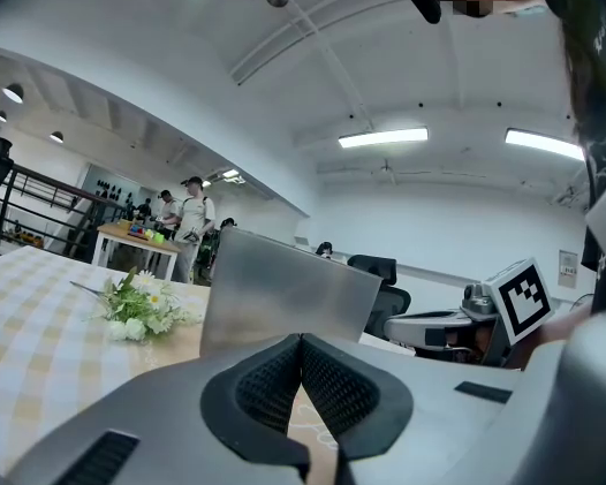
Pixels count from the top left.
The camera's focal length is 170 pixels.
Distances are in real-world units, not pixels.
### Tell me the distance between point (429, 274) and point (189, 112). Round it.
16 ft

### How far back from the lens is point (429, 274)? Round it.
9 ft

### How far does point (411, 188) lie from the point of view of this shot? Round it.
11 ft

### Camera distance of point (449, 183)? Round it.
10 ft

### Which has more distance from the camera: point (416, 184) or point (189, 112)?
point (416, 184)

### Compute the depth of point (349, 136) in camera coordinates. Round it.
8 ft

